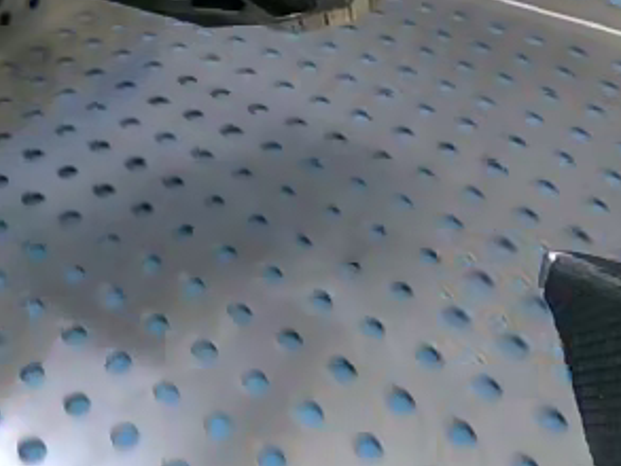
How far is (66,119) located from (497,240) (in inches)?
5.61

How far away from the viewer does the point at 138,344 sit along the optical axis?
213 mm

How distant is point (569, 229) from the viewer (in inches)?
10.10

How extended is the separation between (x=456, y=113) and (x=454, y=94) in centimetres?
1.0

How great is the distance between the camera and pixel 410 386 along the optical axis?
0.211 meters

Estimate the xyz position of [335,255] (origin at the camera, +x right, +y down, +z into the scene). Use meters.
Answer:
(0.006, 0.006, 0.240)

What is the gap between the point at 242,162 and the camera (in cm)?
26.7

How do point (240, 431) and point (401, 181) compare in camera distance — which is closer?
point (240, 431)

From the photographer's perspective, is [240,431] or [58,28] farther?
[58,28]

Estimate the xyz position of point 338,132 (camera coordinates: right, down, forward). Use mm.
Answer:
(8, -33, 281)

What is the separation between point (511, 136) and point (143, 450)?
6.35 inches

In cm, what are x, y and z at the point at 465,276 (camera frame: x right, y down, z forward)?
(4.1, 1.2, 23.9)

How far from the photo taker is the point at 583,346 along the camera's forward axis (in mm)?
103

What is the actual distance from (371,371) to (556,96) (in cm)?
13.9

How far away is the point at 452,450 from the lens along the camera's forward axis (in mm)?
200

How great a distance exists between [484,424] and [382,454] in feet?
0.083

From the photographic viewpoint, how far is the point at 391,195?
0.260 m

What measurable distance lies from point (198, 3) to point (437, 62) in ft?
0.546

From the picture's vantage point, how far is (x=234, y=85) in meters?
0.294

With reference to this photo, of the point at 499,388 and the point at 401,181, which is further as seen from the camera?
the point at 401,181

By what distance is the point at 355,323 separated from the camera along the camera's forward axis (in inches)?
8.79
